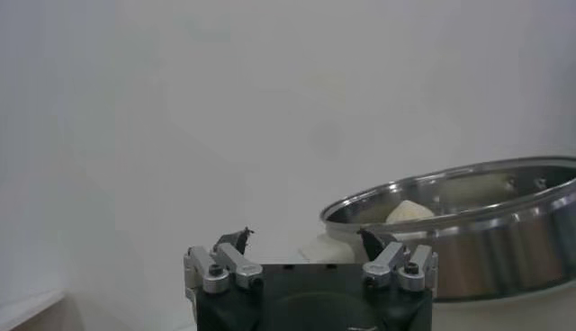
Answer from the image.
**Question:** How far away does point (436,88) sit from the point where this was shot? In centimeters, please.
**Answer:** I'd say 70.7 cm.

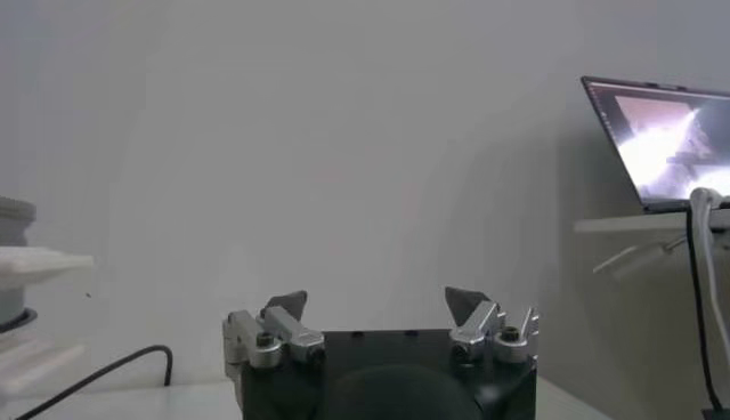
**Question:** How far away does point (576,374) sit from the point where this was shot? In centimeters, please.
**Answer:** I'd say 65.1 cm.

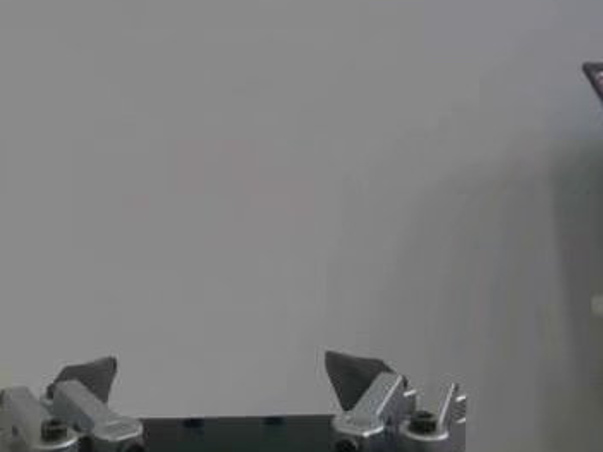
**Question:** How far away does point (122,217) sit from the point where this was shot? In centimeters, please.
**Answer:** I'd say 52.2 cm.

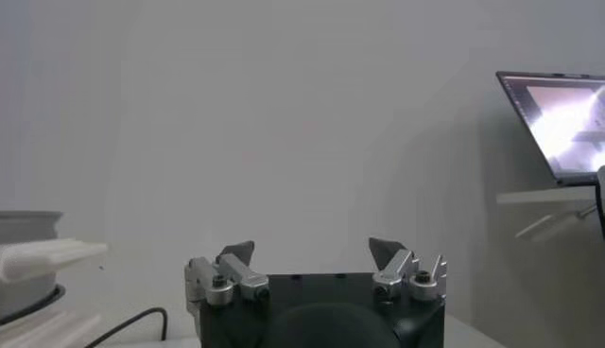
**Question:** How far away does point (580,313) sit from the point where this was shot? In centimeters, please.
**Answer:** I'd say 65.7 cm.

